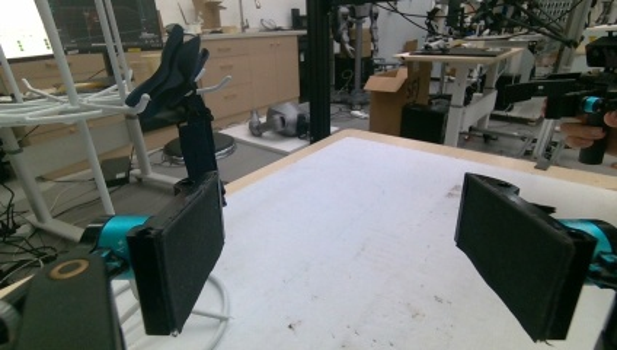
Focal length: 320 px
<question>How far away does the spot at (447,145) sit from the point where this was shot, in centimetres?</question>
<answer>212.3 cm</answer>
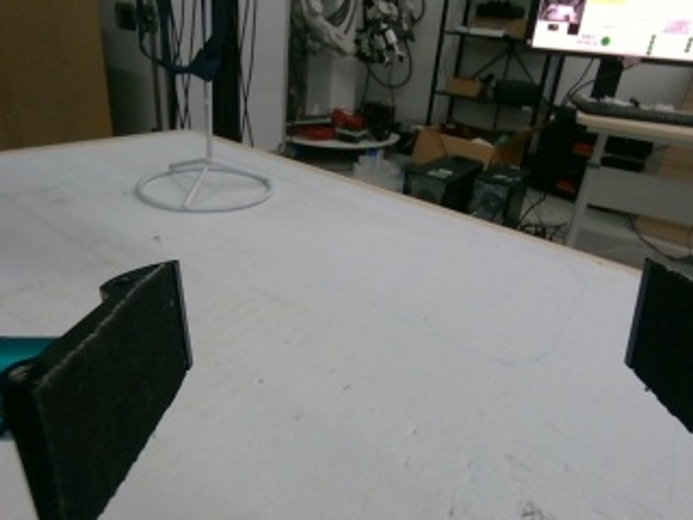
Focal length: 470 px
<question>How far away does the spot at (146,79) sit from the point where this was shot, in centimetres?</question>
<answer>208.1 cm</answer>
